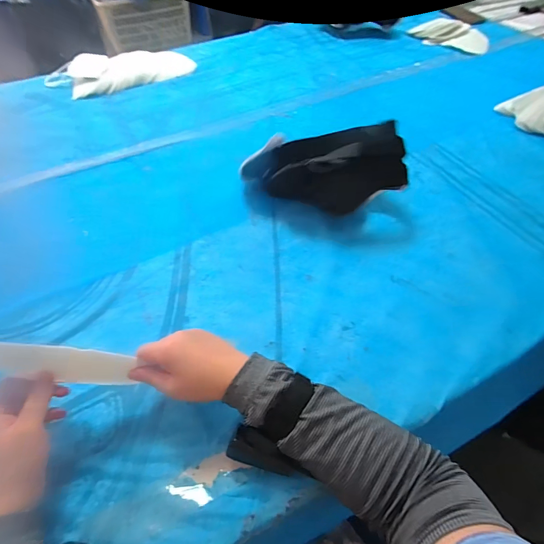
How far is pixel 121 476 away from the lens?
15.21 inches

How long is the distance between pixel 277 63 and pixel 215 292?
2.621 feet

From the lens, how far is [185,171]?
0.711 meters

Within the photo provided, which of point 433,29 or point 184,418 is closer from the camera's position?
point 184,418

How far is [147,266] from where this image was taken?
1.873 feet

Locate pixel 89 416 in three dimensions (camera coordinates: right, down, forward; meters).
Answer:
(-0.224, 0.178, 0.426)

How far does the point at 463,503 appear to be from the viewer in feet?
0.990

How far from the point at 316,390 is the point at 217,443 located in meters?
0.137

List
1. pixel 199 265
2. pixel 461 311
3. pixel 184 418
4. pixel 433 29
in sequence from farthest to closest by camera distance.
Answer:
pixel 433 29 > pixel 199 265 > pixel 461 311 > pixel 184 418

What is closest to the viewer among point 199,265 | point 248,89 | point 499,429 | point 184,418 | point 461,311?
point 184,418

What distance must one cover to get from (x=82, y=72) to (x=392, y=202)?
3.013ft

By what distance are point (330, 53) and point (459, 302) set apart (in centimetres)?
89.1

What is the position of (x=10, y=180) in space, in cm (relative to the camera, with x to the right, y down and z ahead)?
(-53.7, -18.7, 71.1)

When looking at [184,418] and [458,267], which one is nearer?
[184,418]

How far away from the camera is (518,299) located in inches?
19.86

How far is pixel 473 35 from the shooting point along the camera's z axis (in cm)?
105.7

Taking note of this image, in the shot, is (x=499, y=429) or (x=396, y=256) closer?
(x=396, y=256)

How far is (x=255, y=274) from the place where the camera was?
0.555 metres

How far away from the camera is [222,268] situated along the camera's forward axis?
564mm

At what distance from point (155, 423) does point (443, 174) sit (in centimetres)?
67.4

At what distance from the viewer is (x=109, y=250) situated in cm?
59.0

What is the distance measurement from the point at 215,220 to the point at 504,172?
22.92 inches

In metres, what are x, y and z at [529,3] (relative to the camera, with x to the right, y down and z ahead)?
(0.878, -0.915, 1.180)
